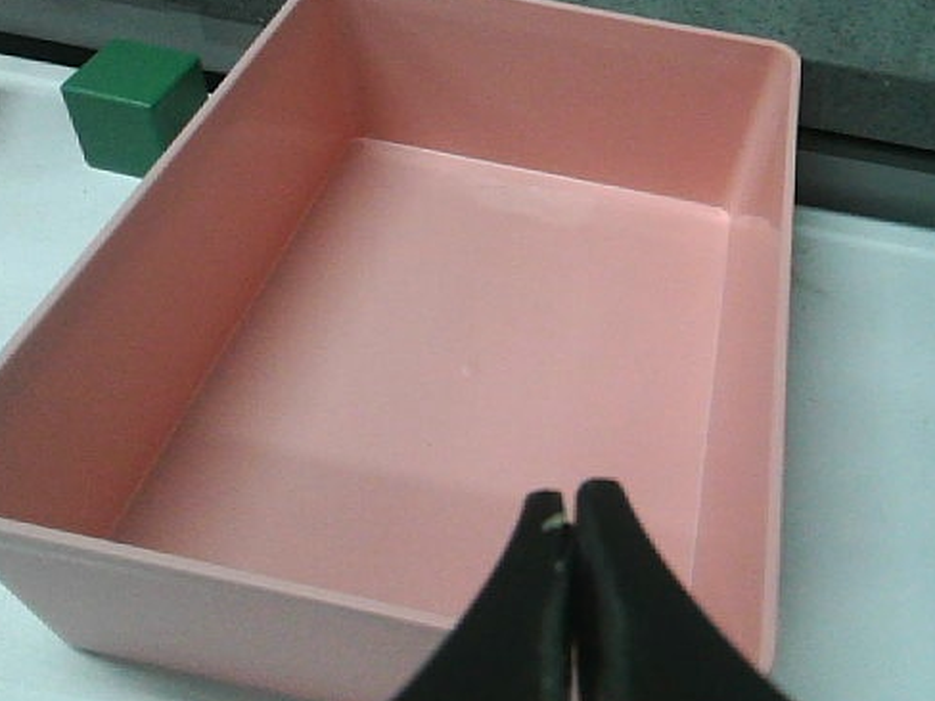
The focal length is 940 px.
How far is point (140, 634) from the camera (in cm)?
30.1
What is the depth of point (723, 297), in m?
0.478
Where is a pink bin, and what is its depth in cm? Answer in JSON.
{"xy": [455, 261], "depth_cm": 47.5}
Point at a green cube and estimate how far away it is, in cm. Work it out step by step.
Pixel: (136, 92)
Edges: (84, 152), (168, 50)
Apparent size = √((168 - 84)² + (152 - 50)²) = 132 px
Physical size ≈ 6.8 cm
Distance from the camera = focal length × physical size / apparent size = 940 × 6.8 / 132 = 48.4 cm
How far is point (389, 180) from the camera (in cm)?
51.2
